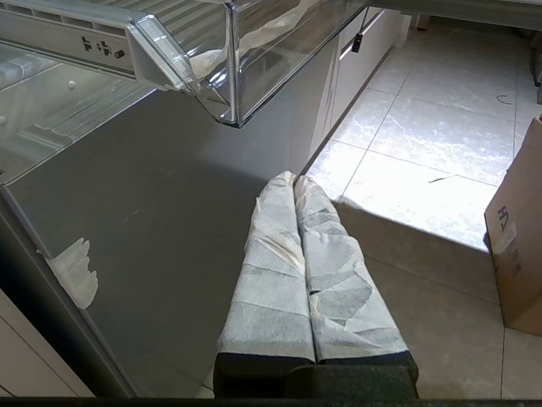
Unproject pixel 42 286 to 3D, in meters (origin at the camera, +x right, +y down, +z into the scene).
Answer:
(-0.248, 0.090, 0.387)

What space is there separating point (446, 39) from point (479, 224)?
6.033 ft

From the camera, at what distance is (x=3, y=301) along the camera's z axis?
0.397 m

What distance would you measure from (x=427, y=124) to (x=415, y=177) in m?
0.447

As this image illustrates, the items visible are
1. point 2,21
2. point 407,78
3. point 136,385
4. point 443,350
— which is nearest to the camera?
point 2,21

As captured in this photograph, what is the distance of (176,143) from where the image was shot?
0.472m

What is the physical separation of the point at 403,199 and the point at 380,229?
203mm

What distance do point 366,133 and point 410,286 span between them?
0.853 metres

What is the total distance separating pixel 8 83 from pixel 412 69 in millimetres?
2381

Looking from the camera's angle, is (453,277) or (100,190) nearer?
(100,190)

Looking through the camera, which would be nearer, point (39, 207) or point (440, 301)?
point (39, 207)

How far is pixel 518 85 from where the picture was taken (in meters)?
2.188

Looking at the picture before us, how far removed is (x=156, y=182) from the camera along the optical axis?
1.521ft

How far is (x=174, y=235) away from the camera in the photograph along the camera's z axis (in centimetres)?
55.5

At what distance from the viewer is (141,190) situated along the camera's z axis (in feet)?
1.452

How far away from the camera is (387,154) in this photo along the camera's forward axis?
1667 mm

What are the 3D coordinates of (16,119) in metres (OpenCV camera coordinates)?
(-0.221, -0.073, 0.311)

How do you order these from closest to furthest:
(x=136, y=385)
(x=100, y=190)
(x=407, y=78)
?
1. (x=100, y=190)
2. (x=136, y=385)
3. (x=407, y=78)

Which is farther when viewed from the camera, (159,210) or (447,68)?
(447,68)

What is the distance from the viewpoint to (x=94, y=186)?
367mm

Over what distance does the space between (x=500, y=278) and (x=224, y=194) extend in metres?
0.953

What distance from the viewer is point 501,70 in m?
2.329

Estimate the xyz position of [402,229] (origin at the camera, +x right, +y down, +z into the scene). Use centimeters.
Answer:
(47.6, 9.5, 134.5)
